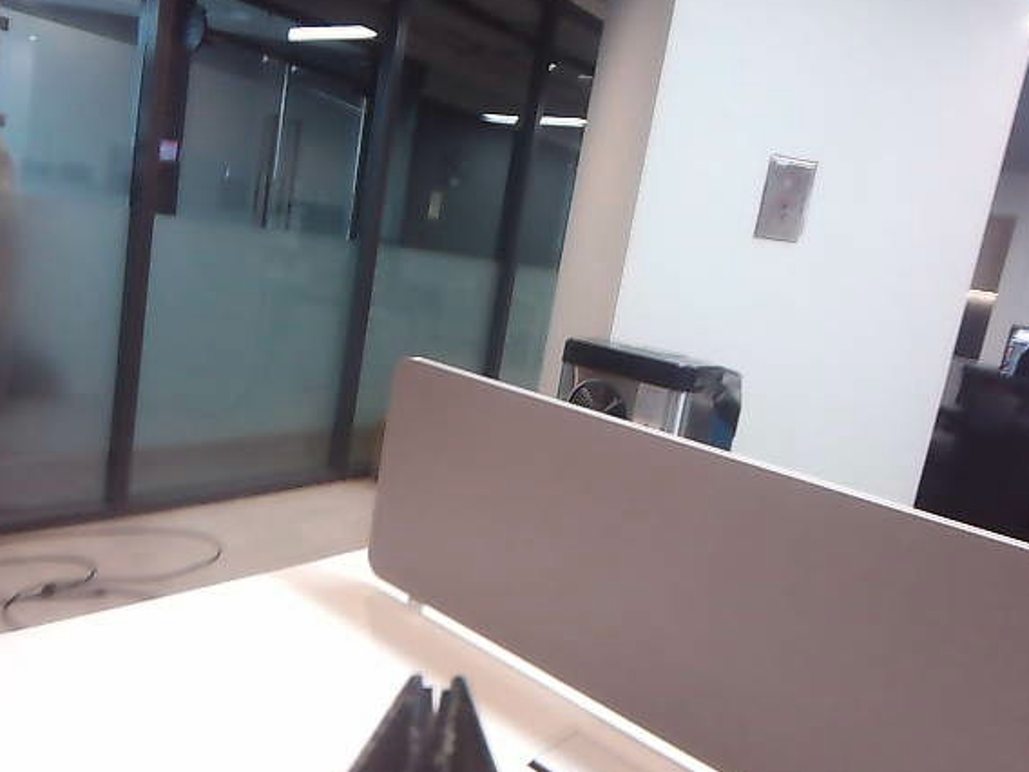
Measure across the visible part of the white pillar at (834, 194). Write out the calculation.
Actual size ≈ 89.1 cm
Edge pixels: (647, 147), (982, 232)
Apparent size = √((982 − 647)² + (232 − 147)²) = 346 px
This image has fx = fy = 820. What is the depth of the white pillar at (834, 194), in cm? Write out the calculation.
Depth = focal length × actual size ÷ apparent size = 820 × 89.1 ÷ 346 = 211.2 cm
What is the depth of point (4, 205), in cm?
275.3
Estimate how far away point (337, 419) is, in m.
4.017
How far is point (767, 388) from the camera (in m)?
2.241
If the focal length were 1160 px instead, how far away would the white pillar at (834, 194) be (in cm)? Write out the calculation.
Depth = focal length × actual size ÷ apparent size = 1160 × 89.1 ÷ 346 = 298.7 cm
